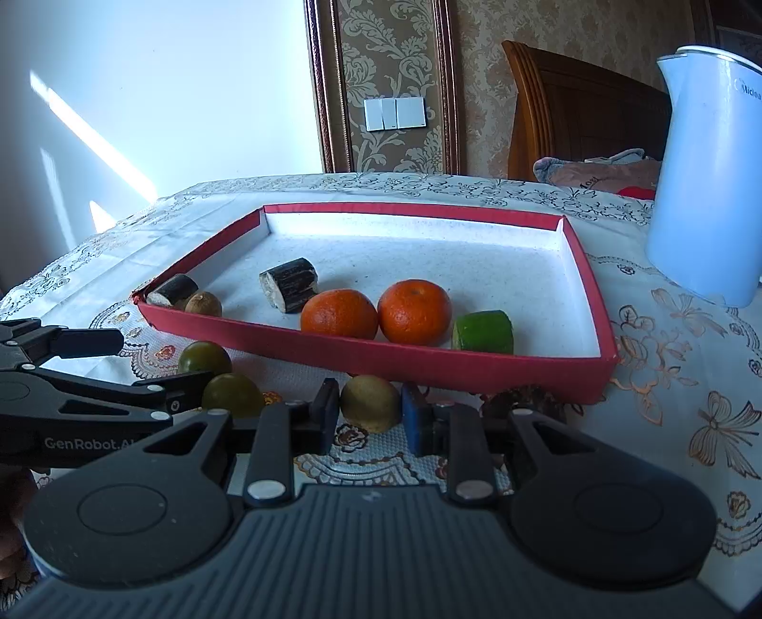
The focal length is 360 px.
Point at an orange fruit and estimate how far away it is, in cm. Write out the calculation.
Position in the image: (414, 308)
Endpoints: (377, 312), (451, 312)
Span in pixels = 451 - 377 = 74 px
True span ~ 4.1 cm
Depth = focal length * true span / span in pixels = 360 * 4.1 / 74 = 19.9 cm
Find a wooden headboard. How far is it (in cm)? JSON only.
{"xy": [577, 110], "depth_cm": 95.7}
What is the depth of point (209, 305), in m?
0.230
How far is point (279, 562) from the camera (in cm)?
3.9
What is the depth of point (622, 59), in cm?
102.0
